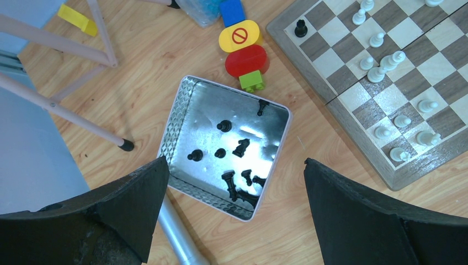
Prompt: What lateral correction lines the TCP up with the metal tray at x=171, y=133, in cm?
Response: left 10.6

Prompt: How far does the hand have to reach forward to get level with the metal tray at x=171, y=133, in cm?
Response: 16.2

